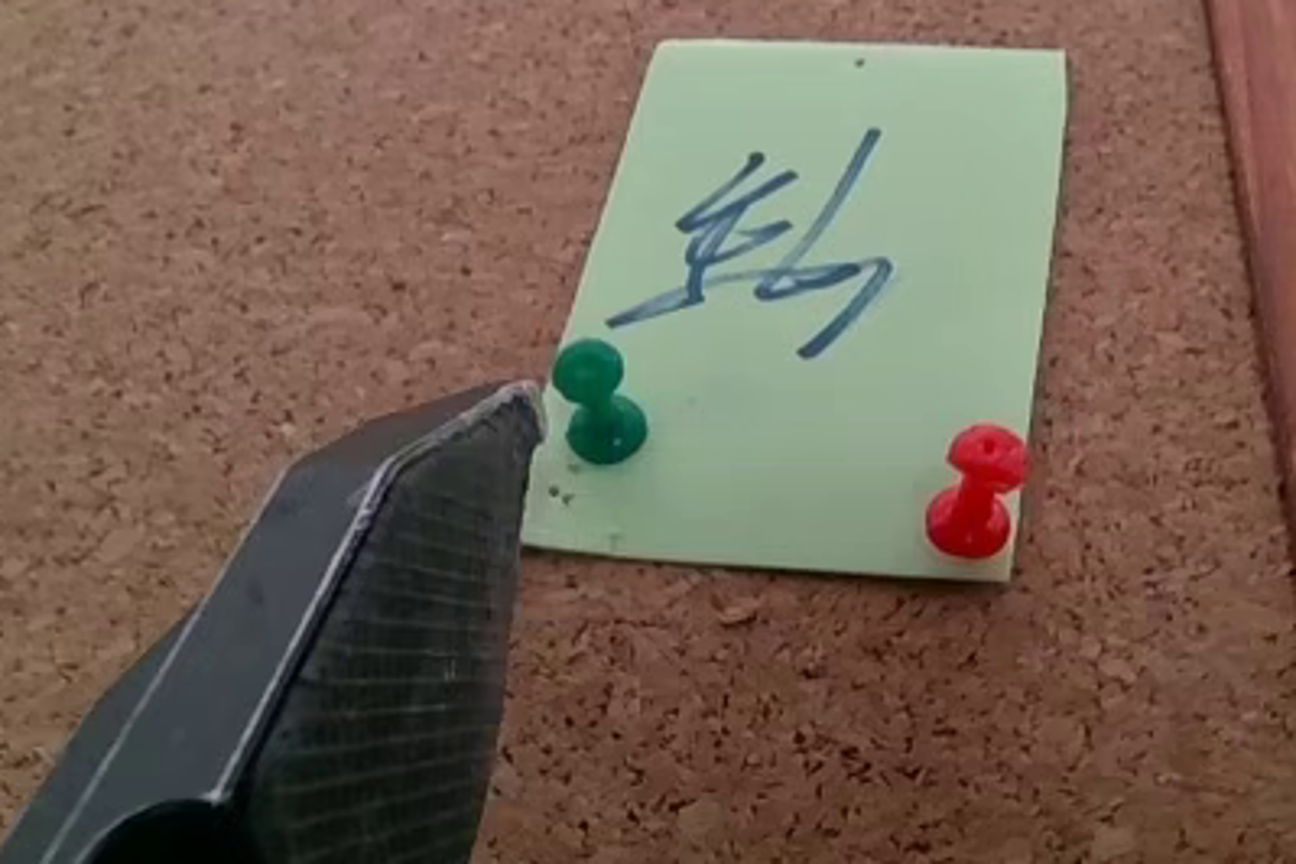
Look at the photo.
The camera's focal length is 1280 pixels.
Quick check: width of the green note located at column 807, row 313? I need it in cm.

5.2 centimetres.

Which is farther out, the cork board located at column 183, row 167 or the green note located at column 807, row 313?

The cork board.

